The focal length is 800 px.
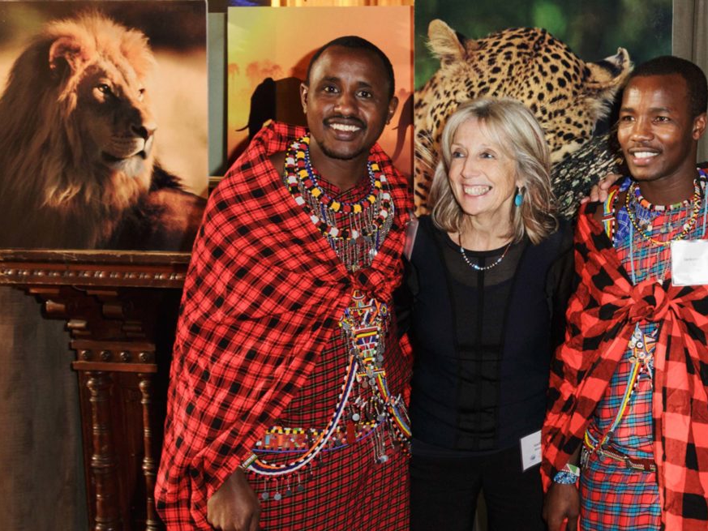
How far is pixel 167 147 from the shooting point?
2.60 m

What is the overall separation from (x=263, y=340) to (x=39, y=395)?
1.68 metres

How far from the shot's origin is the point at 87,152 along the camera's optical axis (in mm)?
2563

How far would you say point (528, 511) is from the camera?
1873mm

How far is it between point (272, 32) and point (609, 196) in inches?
53.7

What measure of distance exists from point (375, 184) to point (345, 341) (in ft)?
1.35

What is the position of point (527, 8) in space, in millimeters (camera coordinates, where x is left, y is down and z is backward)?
(-567, -840, -2604)

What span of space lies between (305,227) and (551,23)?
1.30 metres

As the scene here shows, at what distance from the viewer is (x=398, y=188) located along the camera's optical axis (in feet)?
6.71

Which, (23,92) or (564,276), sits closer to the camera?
(564,276)

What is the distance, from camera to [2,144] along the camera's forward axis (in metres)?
2.59

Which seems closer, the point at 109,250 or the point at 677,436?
the point at 677,436

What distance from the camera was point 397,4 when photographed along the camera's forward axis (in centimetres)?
282

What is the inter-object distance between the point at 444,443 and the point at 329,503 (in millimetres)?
302

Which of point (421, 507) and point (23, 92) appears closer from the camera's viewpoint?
point (421, 507)

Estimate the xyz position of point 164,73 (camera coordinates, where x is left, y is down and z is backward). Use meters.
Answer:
(0.61, -0.62, -2.56)

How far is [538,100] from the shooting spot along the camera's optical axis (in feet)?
8.48

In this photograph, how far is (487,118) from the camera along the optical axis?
1.89 metres

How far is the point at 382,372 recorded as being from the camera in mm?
1885

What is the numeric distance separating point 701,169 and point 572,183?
0.77m

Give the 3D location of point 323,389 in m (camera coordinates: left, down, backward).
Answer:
(0.07, 0.28, -1.82)
